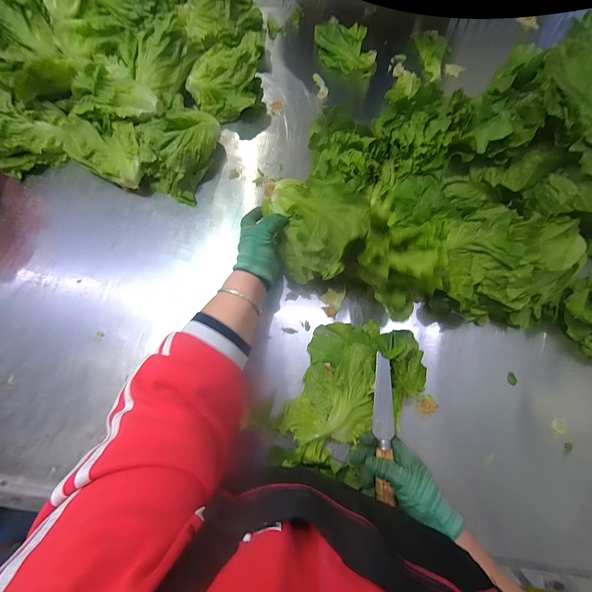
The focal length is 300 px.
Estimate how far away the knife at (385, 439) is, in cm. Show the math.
Opposite edges: (383, 356), (384, 503)
Physical size parallel to the image plane ≈ 19.6 cm
Size in the image = sqrt((384 - 383)^2 + (503 - 356)^2) = 147 px
Distance from the camera = focal length * physical size / size in the image = 300 * 19.6 / 147 = 40.0 cm
